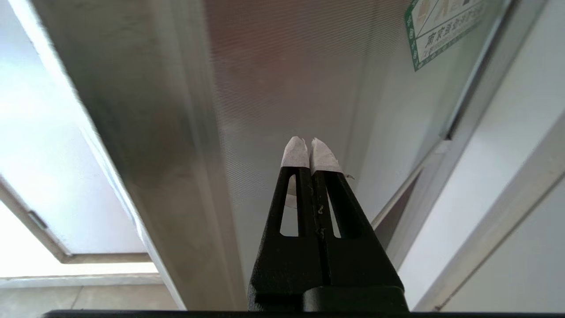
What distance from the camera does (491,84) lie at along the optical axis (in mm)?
515

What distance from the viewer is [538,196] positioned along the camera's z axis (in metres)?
0.479

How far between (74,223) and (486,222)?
4.445ft

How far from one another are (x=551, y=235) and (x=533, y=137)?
0.541ft

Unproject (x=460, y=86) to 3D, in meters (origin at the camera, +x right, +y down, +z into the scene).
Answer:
(0.326, -0.136, 0.524)

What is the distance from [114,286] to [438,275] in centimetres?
139.4

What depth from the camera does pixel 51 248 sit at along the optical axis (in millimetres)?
1189

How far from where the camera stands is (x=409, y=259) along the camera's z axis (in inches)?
35.66

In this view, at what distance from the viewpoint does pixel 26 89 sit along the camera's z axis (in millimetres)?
747

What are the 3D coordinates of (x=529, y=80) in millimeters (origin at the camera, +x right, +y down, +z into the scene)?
(401, -130, 462)

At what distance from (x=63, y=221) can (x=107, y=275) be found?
0.364 metres

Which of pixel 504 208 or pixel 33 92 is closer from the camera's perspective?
pixel 504 208

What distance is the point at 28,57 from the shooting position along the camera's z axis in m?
0.694

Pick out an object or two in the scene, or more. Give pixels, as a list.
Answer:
- green-bordered sticker [446, 27]
- smoky glass [287, 88]

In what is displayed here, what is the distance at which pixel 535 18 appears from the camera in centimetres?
43.8

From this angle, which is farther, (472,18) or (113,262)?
(113,262)

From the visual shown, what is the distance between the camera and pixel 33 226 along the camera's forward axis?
1096 mm
